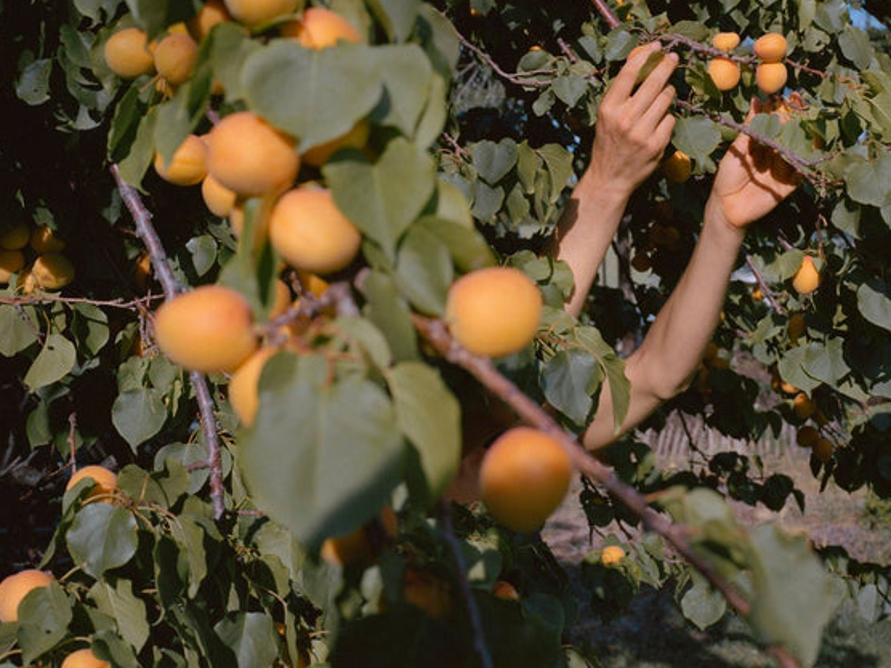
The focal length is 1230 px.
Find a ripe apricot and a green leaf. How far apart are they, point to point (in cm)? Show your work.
Ripe apricot: pixel (524, 478), depth ≈ 56.0 cm
Green leaf: pixel (321, 449), depth ≈ 51.7 cm
Offset across the image ≈ 9.0 cm
Depth offset = 56.0 − 51.7 = 4.3 cm
Straight-line distance = √(offset across the image² + depth offset²) = √(9.0² + 4.3²) = 10.0 cm
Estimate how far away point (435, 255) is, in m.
0.552
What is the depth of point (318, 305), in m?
0.560
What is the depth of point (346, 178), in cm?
55.1
